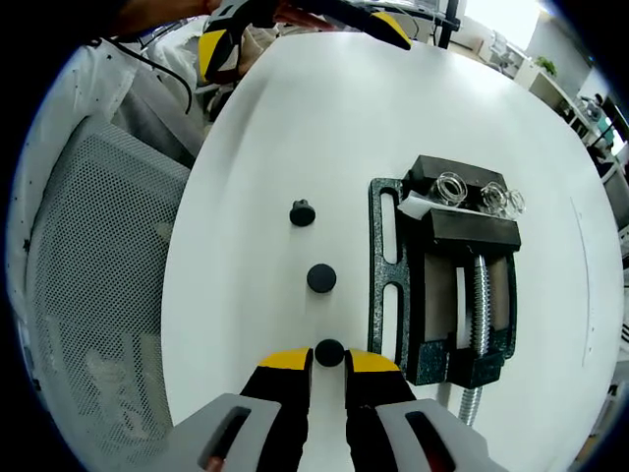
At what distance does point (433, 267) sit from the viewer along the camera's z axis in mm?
119

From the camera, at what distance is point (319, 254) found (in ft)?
0.49

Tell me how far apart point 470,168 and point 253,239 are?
173mm

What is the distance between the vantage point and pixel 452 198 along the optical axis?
0.11 m

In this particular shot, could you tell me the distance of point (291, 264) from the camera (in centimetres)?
14.8

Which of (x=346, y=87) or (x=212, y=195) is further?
(x=346, y=87)

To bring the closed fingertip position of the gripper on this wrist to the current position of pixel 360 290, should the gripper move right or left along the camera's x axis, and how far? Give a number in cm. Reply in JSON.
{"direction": "right", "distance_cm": 2.1}

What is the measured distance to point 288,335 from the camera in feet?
0.44

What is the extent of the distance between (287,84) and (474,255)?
0.968 feet

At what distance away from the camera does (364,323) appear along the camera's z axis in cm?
13.3

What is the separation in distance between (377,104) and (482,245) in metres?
0.19

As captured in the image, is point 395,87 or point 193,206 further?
point 395,87

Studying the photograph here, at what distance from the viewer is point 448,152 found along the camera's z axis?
16.7 centimetres

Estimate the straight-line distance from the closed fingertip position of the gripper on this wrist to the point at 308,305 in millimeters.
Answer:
30

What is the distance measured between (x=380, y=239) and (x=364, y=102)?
0.552ft

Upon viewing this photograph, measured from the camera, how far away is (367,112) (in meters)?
0.19

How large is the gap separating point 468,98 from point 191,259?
0.42 meters

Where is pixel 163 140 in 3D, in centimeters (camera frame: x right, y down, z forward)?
(-22.6, -15.2, 19.9)

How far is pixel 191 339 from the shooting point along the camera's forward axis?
0.14 metres

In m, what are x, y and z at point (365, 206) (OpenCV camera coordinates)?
(0.032, -0.031, 0.156)

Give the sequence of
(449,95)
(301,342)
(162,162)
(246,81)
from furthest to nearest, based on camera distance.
1. (246,81)
2. (449,95)
3. (162,162)
4. (301,342)

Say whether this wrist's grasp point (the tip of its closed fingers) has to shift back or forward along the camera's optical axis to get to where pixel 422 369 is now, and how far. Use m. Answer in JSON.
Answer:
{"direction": "back", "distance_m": 0.021}

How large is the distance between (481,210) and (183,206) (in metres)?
0.26

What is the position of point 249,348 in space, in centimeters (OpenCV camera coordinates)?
(-5.4, 7.4, 13.3)

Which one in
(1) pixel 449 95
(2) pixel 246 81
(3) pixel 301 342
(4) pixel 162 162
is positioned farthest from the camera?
(2) pixel 246 81

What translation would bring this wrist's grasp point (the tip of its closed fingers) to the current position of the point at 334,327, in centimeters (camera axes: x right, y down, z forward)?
(0.4, -0.7, 0.8)

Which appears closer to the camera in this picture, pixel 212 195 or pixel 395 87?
pixel 212 195
